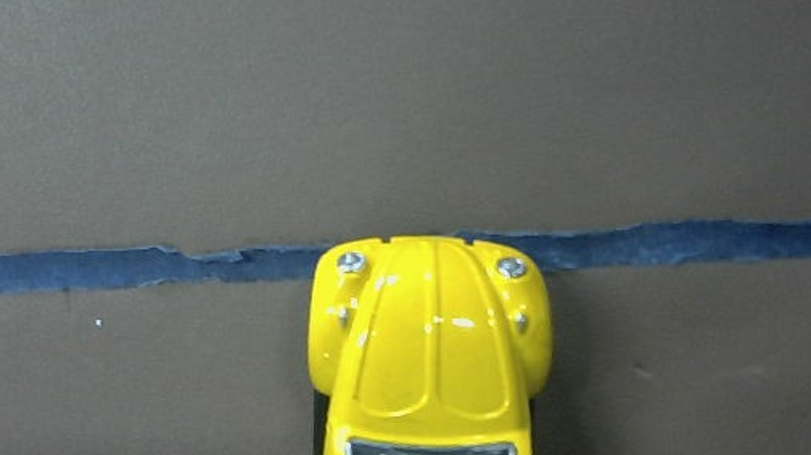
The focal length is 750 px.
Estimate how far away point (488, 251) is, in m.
0.143
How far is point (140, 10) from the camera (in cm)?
17.3
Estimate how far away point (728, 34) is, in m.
0.166
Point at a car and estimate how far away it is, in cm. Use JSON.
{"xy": [427, 325], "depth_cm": 12.7}
